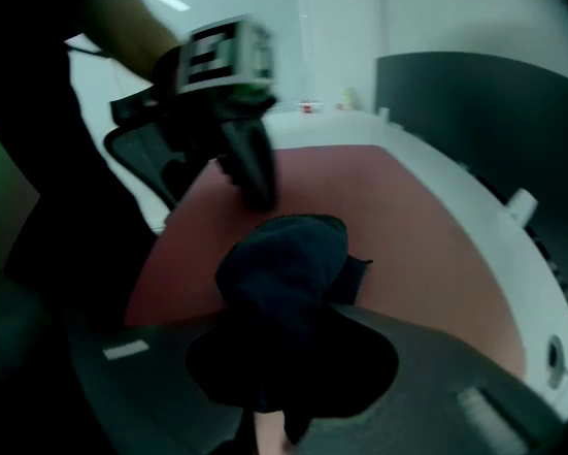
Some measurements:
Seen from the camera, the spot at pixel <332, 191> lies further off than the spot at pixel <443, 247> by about 86 mm.
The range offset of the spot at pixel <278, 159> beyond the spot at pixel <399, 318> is 199 mm.
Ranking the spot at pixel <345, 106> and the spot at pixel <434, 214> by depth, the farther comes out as the spot at pixel <345, 106>.
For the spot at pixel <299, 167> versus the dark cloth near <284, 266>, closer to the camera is the dark cloth near <284, 266>.
